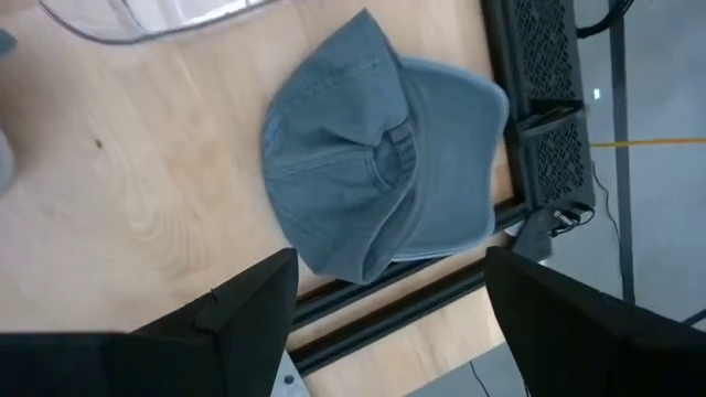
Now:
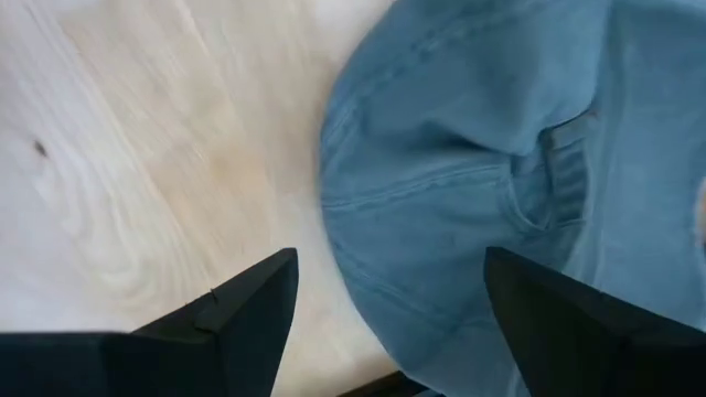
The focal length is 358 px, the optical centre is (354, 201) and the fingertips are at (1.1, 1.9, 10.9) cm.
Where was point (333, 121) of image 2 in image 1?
[268, 127]
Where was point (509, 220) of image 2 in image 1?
[375, 184]
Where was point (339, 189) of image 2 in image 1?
[272, 165]
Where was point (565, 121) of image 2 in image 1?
[394, 127]
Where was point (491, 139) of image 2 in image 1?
[355, 137]
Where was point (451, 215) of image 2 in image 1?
[340, 181]
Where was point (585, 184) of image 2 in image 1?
[414, 162]
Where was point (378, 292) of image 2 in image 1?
[299, 228]
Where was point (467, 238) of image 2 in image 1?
[350, 195]
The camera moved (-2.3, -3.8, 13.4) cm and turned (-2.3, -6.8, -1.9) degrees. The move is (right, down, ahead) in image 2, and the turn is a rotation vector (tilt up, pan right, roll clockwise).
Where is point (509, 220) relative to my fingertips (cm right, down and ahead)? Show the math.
Same point in image 1: (375, 184)
Lens distortion: small
Corrected for the turn = (375, 184) rotated by (2.3, 6.8, 1.9) degrees = (419, 171)
Disparity in x = 419 − 509 = -90 px
Pixels from centre = 419 − 354 = 65 px
Depth = (focal length × move right − pixels from centre × move ahead) ÷ disparity = (358 × (-2.3) − 65 × 13.4) ÷ (-90) = (-823.4 − 871) ÷ (-90) = -1694.4 ÷ (-90) = 18.8 cm
Right of the camera = (x − centre x) × depth ÷ focal length = (509 − 354) × 18.8 ÷ 358 = 8.1 cm
Down from the camera = (y − centre y) × depth ÷ focal length = (220 − 201) × 18.8 ÷ 358 = 1.0 cm
From the fingertips = (right, down, depth) − fingertips = (8.1, 1.0, 18.8) − (1.1, 1.9, 10.9) = (7.0, -0.9, 7.9) cm
Between the fingers? no
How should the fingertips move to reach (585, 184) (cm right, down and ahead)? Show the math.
Same point in image 1: (414, 162)
Lens distortion: small
Corrected for the turn = (414, 162) rotated by (2.3, 6.8, 1.9) degrees = (461, 149)
Disparity in x = 461 − 585 = -124 px
Pixels from centre = 461 − 354 = 107 px
Depth = (focal length × move right − pixels from centre × move ahead) ÷ disparity = (358 × (-2.3) − 107 × 13.4) ÷ (-124) = (-823.4 − 1433.8) ÷ (-124) = -2257.2 ÷ (-124) = 18.2 cm
Right of the camera = (x − centre x) × depth ÷ focal length = (585 − 354) × 18.2 ÷ 358 = 11.7 cm
Down from the camera = (y − centre y) × depth ÷ focal length = (184 − 201) × 18.2 ÷ 358 = -0.9 cm
From the fingertips = (right, down, depth) − fingertips = (11.7, -0.9, 18.2) − (1.1, 1.9, 10.9) = (10.6, -2.8, 7.3) cm
Between the fingers? no
